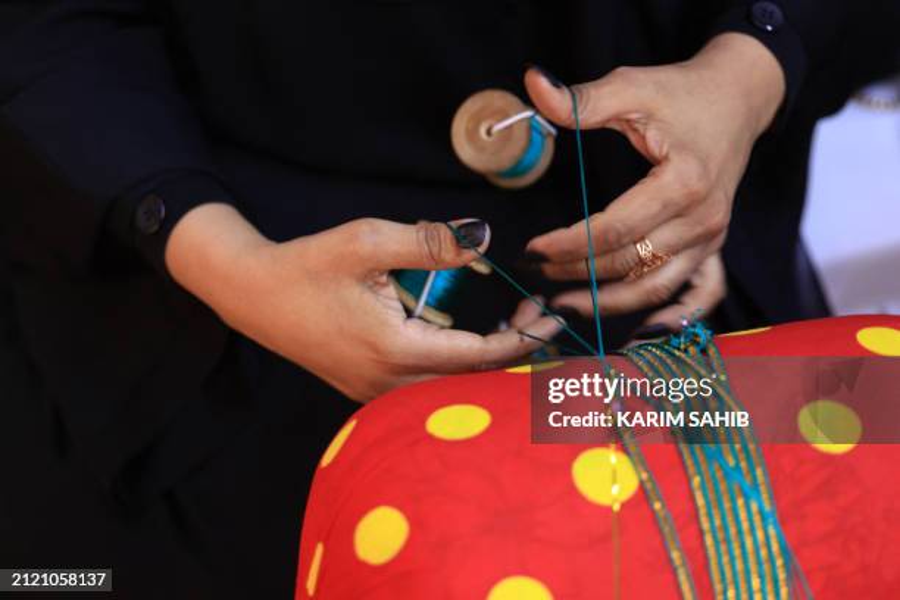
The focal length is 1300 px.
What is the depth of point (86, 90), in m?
0.599
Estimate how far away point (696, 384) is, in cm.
43.7
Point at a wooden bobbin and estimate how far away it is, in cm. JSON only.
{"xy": [497, 141], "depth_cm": 54.9}
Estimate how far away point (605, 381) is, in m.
0.445
